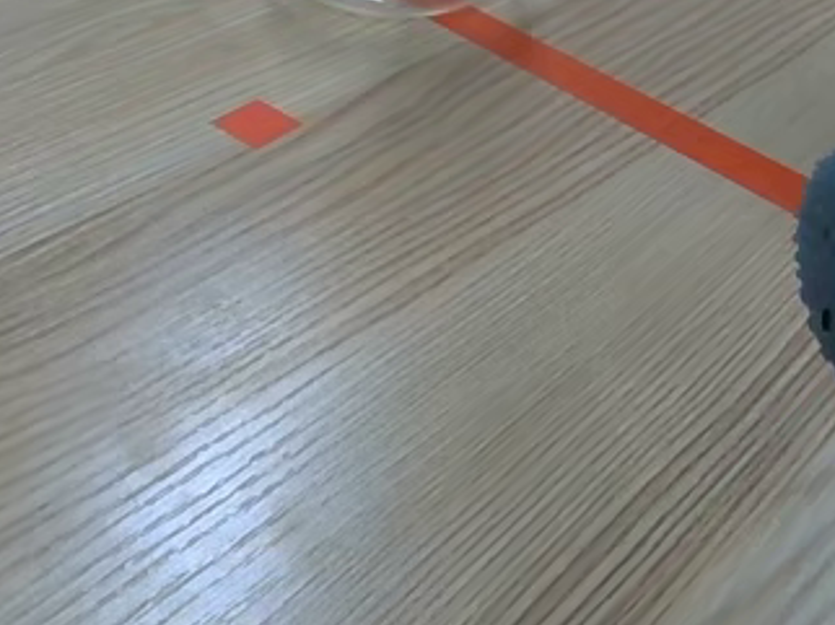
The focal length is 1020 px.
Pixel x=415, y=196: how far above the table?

Roughly 0.000 m

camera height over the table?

Roughly 0.180 m

